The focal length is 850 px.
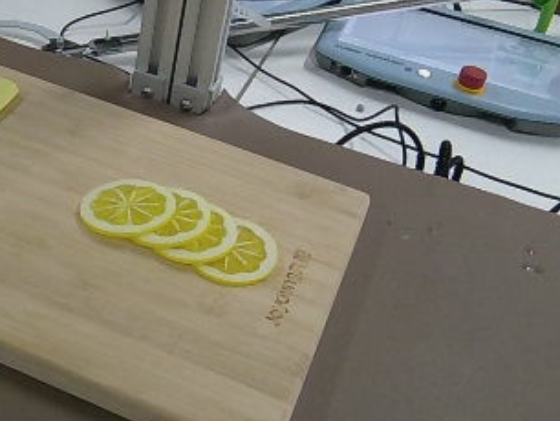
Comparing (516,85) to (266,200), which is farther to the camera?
(516,85)

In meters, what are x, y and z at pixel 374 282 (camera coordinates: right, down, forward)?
(0.059, 0.045, 0.550)

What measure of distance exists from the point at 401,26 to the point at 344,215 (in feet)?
1.795

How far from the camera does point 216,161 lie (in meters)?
0.585

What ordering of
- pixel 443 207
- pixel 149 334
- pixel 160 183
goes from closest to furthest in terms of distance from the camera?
pixel 149 334 < pixel 160 183 < pixel 443 207

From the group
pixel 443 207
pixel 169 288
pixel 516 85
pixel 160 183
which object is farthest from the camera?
pixel 516 85

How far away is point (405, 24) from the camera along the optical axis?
105.8 cm

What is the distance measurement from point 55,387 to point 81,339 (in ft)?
0.089

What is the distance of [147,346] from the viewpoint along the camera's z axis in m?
0.442

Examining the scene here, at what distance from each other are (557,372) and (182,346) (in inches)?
8.92

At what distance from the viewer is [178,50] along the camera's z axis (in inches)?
24.54

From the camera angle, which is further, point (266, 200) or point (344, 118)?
point (344, 118)

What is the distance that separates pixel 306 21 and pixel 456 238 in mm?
454

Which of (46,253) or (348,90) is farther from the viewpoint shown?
(348,90)

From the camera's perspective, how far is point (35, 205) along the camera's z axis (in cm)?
50.8

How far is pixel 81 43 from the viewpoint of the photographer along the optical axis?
923 mm

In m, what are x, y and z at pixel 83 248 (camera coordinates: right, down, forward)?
(-0.115, 0.022, 0.489)

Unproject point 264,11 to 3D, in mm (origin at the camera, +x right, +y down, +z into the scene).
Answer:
(-18, -239, 1011)

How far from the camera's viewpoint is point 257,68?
0.964 m

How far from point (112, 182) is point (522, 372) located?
274mm

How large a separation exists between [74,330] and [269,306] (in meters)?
0.112

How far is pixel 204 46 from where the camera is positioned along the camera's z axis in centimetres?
61.6

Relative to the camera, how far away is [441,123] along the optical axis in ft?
3.077
